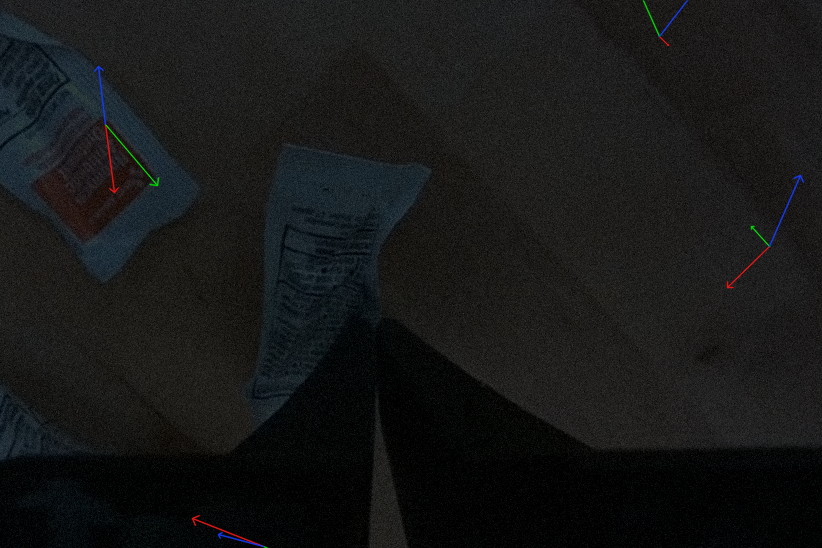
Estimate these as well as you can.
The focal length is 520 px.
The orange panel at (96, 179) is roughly 1 cm across.
